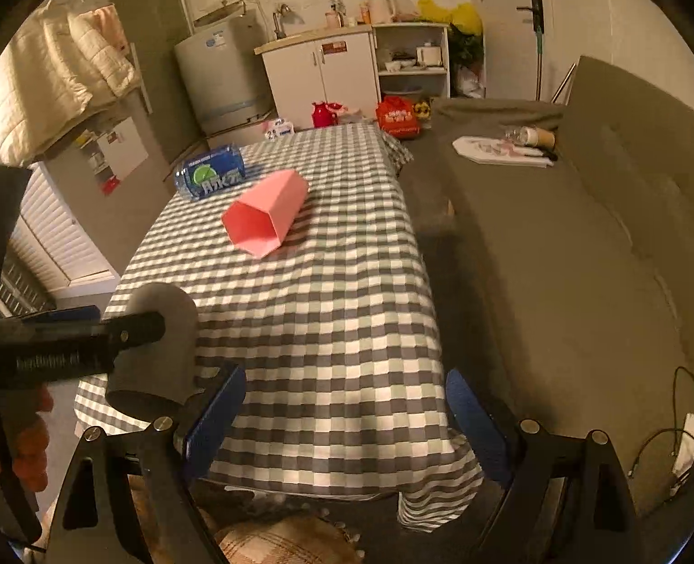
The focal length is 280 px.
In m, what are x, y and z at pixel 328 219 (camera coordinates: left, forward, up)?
(0.020, 0.302, 0.069)

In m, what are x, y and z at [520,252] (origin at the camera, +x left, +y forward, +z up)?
(-0.358, 0.497, 0.063)

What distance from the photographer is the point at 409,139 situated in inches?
65.55

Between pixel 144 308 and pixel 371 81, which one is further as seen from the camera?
pixel 371 81

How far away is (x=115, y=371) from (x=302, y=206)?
26.7 centimetres

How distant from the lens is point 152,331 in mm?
132

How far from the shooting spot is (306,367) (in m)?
0.195

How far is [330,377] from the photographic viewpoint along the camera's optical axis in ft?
0.615

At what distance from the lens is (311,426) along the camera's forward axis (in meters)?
0.166

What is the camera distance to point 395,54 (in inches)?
57.68

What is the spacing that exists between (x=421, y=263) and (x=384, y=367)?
0.366ft

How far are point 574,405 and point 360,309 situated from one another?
387mm

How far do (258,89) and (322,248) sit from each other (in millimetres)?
1877

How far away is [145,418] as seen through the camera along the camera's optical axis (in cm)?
15.4

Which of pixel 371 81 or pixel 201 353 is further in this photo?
pixel 371 81

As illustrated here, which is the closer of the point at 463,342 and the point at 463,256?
the point at 463,342

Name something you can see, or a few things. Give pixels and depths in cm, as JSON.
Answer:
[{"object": "grey-green sofa", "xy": [575, 266], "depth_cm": 44.5}]

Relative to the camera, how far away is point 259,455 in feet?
0.505
